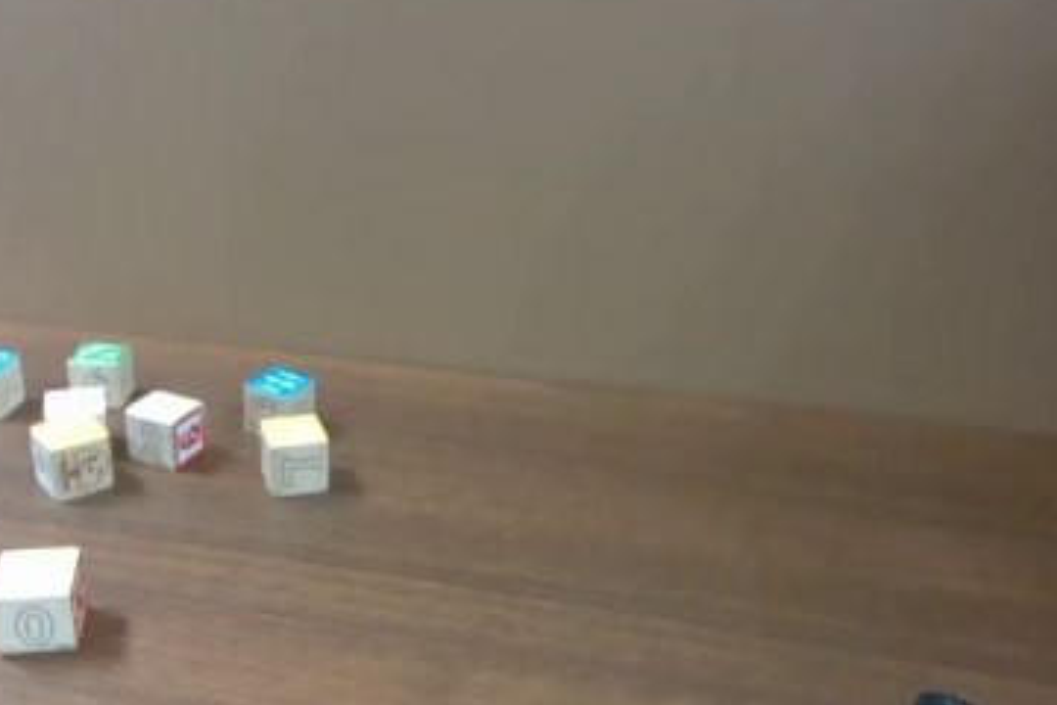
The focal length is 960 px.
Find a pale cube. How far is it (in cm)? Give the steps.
Pixel: (33, 591)
Edges: (34, 552), (40, 651)
Size in pixels = √((40 − 34)² + (651 − 552)²) = 99 px
True size ≈ 3.8 cm
Distance from the camera = focal length × true size / size in pixels = 960 × 3.8 / 99 = 36.8 cm
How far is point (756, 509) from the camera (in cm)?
49.9
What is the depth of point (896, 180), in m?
0.555
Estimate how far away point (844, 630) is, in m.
0.411
